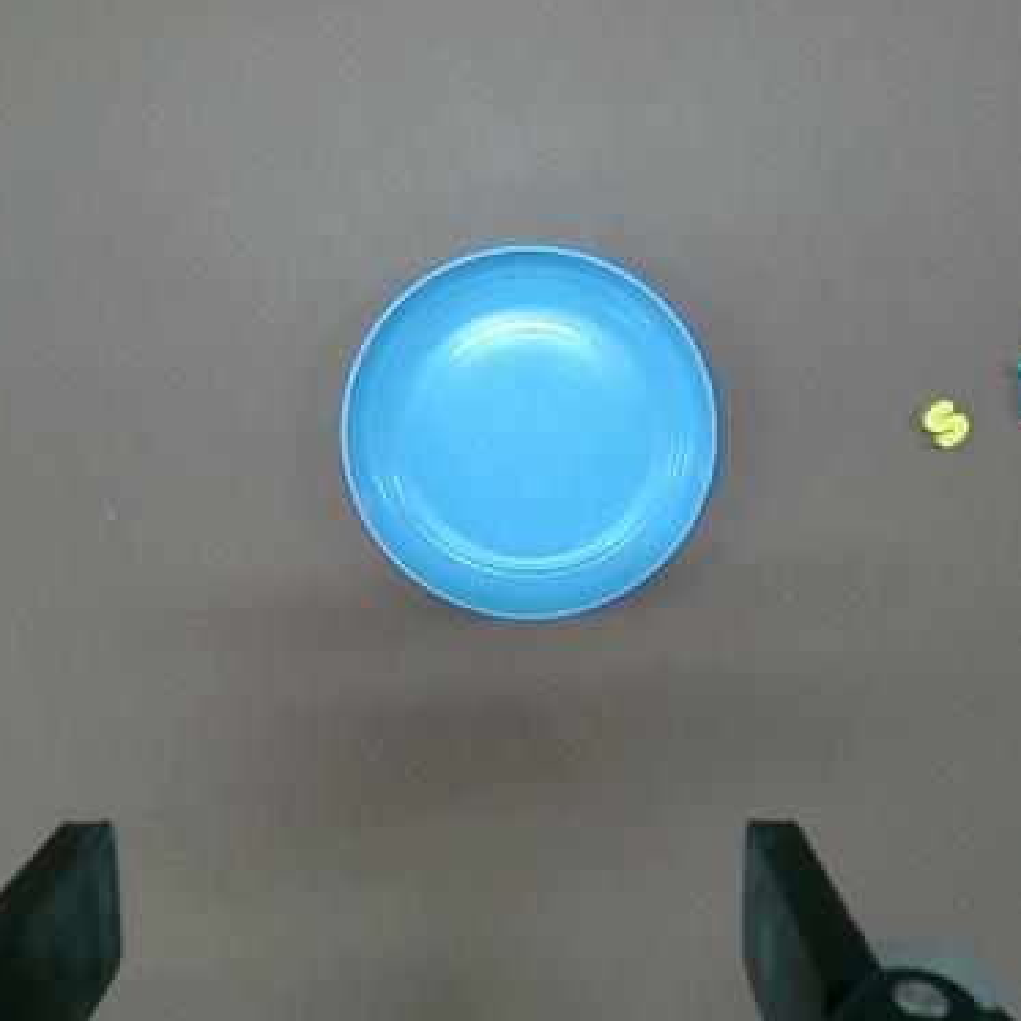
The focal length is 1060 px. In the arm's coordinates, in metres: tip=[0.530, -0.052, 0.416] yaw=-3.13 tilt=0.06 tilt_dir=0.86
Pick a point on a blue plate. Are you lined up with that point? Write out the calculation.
Blue plate: pixel (526, 411)
Spot straight below the gripper: (512, 459)
Error right in the picture ≈ 0.008 m
Error up in the picture ≈ 0.025 m
Picture right, in the arm's axes = (cos(yaw), sin(yaw)) = (cos(-3.13), sin(-3.13)) = (-1.000, -0.012)
Picture up, in the arm's axes = (-sin(yaw), cos(yaw)) = (0.012, -1.000)
Move = error right * picture right + error up * picture up = 0.008 * (-1.000, -0.012) + 0.025 * (0.012, -1.000) = (-0.008, -0.025) m
New position = tip + move = (0.530, -0.052) + (-0.008, -0.025) = (0.522, -0.077) m
Length of the move = sqrt((-0.008)^2 + (-0.025)^2) = 0.026 m
Lined up (within 0.02 m)? 0.026 >= 0.02, so no
